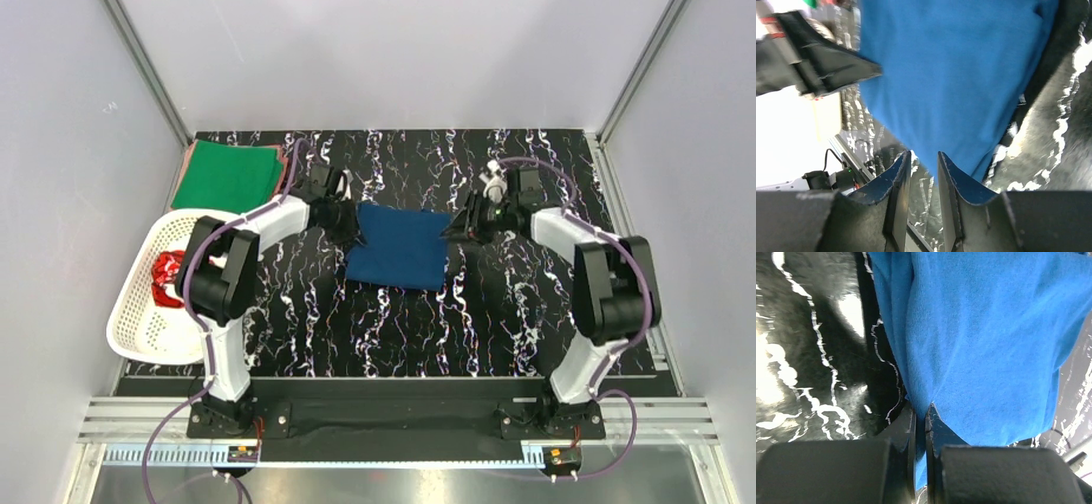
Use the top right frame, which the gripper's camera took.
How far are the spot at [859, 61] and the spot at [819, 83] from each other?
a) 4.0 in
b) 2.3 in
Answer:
b
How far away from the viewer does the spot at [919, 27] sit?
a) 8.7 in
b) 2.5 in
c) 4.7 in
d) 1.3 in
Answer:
a
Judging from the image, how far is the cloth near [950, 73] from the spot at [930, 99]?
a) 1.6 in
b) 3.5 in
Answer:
a
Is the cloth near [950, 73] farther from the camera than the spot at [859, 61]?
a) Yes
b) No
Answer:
b
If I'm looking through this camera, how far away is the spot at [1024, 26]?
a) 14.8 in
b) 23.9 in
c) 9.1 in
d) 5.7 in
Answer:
d
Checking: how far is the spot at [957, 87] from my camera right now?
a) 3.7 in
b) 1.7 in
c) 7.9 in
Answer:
c
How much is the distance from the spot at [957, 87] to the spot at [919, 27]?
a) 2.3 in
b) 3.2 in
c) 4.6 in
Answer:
b
